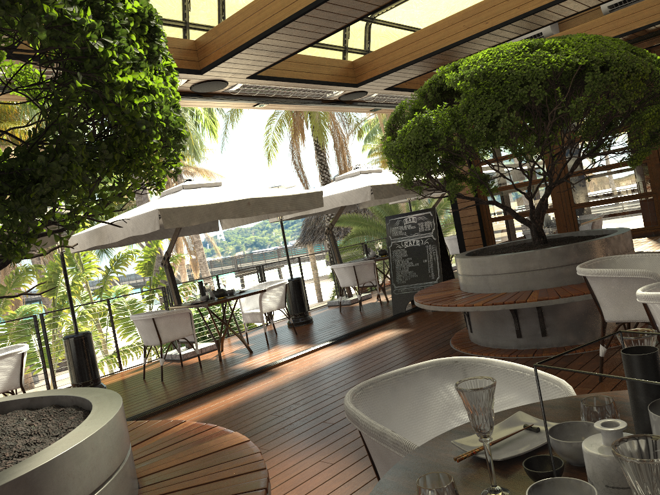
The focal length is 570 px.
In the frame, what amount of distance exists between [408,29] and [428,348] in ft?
14.2

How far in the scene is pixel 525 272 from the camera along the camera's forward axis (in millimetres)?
4862

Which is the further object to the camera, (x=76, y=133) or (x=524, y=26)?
(x=524, y=26)

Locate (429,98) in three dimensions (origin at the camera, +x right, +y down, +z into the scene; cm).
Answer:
(94, -130, 540)

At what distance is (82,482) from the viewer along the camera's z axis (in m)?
1.67

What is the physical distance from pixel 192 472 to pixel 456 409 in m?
1.02

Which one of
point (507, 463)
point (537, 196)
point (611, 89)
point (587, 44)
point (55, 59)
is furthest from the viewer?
point (537, 196)

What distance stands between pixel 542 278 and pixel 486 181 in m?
1.89

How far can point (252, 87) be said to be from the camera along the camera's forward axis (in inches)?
240

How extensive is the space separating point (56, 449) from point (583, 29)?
7436 millimetres

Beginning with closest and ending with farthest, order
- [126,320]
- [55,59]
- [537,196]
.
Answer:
[55,59], [537,196], [126,320]

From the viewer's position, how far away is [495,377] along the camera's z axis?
200cm

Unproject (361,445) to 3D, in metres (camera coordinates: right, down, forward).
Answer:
(0.20, 1.28, 3.51)

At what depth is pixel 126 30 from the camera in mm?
1518

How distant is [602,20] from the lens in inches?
273

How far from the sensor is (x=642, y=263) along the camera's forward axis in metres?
3.99

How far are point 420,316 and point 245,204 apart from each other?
279 cm

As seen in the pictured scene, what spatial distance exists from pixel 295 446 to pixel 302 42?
3280mm

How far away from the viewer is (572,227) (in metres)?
8.09

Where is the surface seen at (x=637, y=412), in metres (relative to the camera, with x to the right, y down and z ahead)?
(0.57, 0.33, 1.07)

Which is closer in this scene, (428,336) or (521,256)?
(521,256)

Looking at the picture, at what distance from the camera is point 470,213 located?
9.03 m

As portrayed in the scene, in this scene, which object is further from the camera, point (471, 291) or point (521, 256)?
point (471, 291)
